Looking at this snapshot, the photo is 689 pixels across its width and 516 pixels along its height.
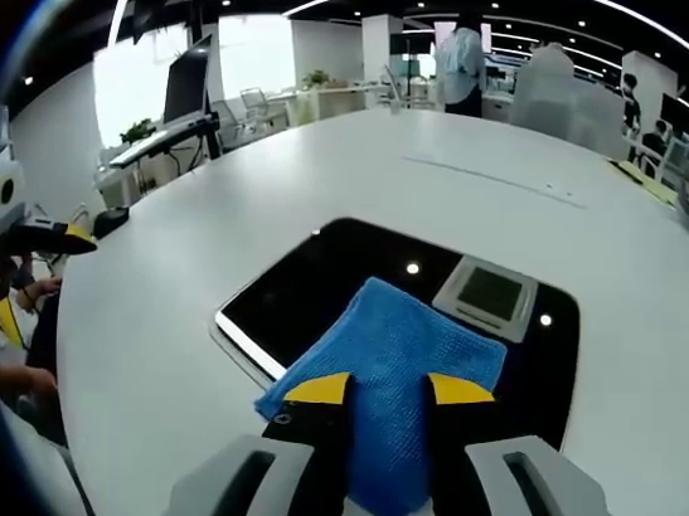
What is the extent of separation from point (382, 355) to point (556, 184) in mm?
421

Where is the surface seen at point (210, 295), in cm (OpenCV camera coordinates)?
(-11.6, 3.2, 20.8)

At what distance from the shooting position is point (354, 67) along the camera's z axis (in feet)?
18.438

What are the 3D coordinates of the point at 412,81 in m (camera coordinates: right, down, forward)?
(1.087, -3.059, 3.725)

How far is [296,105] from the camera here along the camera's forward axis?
4.153 meters

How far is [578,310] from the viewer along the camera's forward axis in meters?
0.139

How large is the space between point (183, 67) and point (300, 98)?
158.25 inches

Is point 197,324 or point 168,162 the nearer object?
point 197,324

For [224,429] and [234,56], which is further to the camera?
[234,56]

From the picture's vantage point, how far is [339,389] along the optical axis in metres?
0.097

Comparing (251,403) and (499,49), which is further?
(499,49)

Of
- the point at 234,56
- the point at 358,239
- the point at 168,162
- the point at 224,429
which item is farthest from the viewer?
the point at 234,56

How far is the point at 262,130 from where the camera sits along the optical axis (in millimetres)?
3743

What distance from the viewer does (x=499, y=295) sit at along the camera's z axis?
0.543ft

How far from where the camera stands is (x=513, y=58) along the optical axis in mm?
3836

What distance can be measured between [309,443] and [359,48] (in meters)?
7.756

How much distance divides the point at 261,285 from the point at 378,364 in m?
0.123

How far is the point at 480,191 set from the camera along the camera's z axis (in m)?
0.306

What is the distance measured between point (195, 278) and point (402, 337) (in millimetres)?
201

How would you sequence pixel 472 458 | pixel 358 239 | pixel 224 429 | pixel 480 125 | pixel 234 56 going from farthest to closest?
pixel 234 56
pixel 480 125
pixel 358 239
pixel 224 429
pixel 472 458

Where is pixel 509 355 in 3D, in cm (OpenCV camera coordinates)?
(9.7, 5.9, 12.8)

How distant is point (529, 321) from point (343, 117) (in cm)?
90.4

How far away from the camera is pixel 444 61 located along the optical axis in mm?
1900
